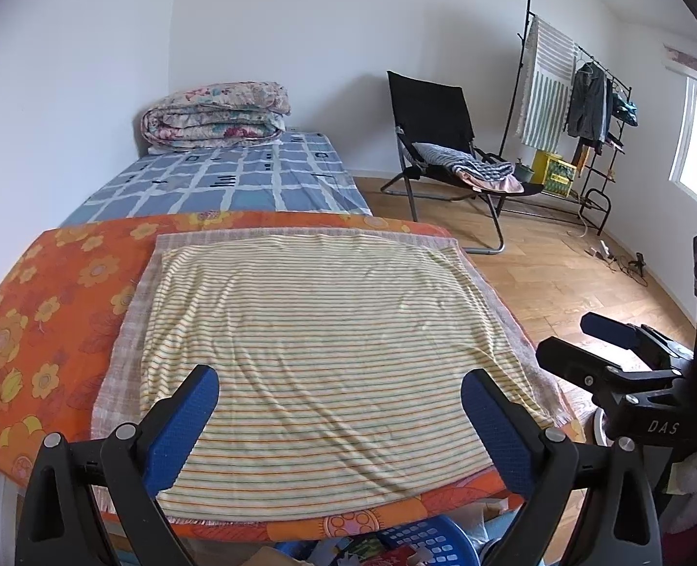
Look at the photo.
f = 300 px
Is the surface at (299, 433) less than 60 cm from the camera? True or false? true
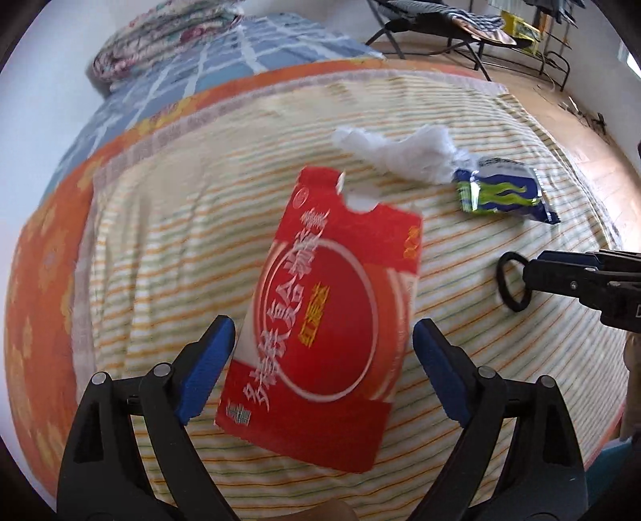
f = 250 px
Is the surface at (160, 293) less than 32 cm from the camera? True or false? true
